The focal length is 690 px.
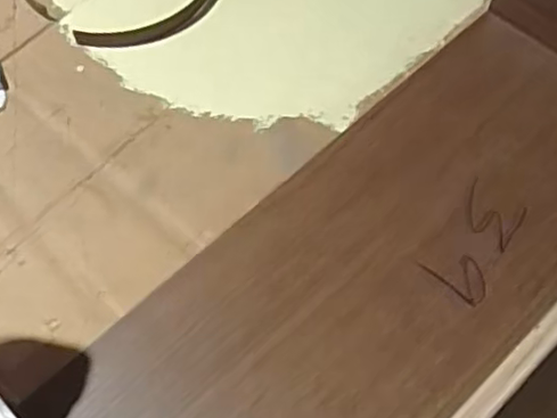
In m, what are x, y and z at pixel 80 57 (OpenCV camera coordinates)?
(-0.232, -0.174, 0.814)

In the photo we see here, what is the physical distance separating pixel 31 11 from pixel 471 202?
56.0 cm

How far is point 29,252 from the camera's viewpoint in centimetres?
67.5

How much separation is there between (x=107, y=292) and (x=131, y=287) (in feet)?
0.077

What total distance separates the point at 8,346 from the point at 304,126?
382mm

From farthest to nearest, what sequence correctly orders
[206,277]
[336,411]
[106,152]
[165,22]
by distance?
[165,22]
[106,152]
[206,277]
[336,411]

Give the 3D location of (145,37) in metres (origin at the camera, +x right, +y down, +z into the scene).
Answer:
(-0.156, -0.196, 0.819)

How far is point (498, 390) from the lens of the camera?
1.642 feet

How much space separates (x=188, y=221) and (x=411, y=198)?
0.223m

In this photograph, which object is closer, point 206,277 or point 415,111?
point 206,277

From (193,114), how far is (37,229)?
0.696ft

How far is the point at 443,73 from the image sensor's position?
79.7cm

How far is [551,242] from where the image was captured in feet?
2.216

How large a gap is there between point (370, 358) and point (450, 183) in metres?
0.200

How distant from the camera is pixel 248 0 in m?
0.869

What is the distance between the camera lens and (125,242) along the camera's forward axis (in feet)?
2.262

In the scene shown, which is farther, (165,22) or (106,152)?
(165,22)

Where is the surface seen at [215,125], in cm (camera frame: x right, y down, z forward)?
(-7.0, -8.9, 76.9)

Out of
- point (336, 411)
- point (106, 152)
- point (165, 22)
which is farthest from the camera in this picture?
point (165, 22)

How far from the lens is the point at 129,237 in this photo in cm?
69.2

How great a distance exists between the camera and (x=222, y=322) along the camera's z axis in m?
0.622

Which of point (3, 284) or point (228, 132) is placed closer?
point (3, 284)

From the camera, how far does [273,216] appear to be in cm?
67.7
